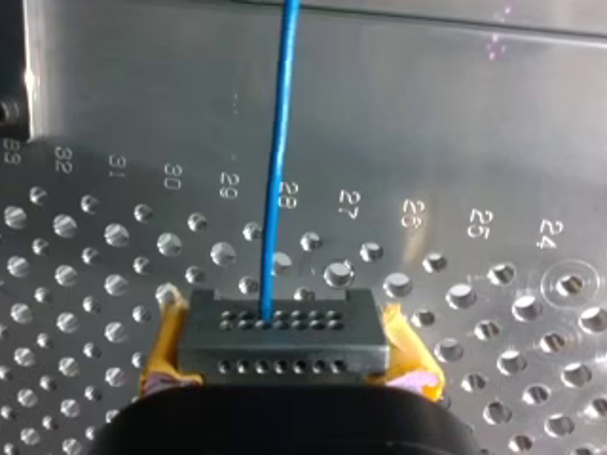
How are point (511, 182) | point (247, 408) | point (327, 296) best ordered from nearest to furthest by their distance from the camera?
1. point (247, 408)
2. point (511, 182)
3. point (327, 296)

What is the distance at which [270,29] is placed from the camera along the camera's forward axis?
0.17 metres

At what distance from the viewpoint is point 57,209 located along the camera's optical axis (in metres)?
0.20

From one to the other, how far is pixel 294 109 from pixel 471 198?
0.06m

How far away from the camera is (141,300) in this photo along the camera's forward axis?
208 mm

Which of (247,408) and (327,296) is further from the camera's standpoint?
(327,296)

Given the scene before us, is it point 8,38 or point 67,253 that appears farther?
point 67,253

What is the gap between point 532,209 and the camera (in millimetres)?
174

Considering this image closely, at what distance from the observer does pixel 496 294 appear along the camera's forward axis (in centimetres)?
18.4

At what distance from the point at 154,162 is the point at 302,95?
55 mm

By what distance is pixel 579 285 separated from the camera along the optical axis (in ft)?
0.59

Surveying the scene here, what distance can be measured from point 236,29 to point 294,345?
0.350 feet

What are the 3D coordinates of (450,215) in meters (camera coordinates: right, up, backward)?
(0.045, 0.004, -0.179)

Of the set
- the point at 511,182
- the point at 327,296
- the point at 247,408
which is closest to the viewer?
the point at 247,408

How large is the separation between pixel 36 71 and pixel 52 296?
0.274ft

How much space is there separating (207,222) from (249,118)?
0.04m

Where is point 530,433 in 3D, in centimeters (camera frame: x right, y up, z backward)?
(7.7, -7.0, -19.7)

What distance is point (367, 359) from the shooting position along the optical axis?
10.7cm

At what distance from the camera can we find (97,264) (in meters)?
0.21

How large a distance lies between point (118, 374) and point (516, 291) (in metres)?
0.15

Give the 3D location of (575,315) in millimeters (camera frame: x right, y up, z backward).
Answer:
(84, -27, -182)

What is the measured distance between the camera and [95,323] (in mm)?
215
